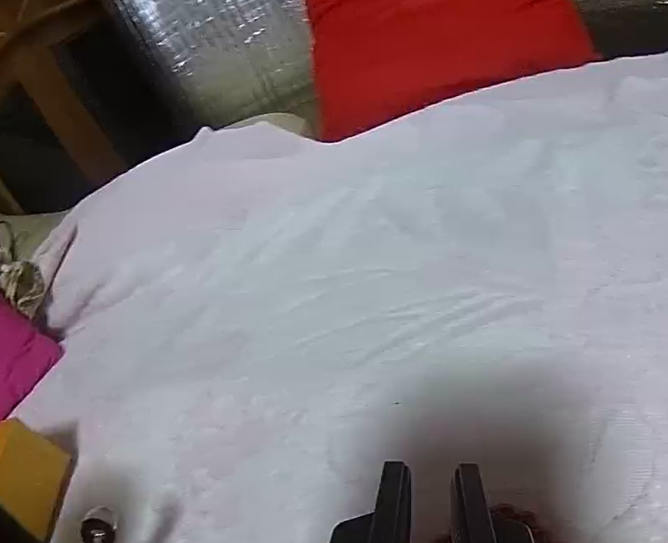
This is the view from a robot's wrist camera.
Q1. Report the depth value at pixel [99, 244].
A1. Approx. 68.3 cm

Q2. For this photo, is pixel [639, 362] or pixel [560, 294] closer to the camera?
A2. Pixel [639, 362]

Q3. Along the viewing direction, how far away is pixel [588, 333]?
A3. Approx. 22.9 cm

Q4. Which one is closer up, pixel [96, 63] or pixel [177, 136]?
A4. Pixel [96, 63]

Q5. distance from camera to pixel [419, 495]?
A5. Approx. 21.0 cm

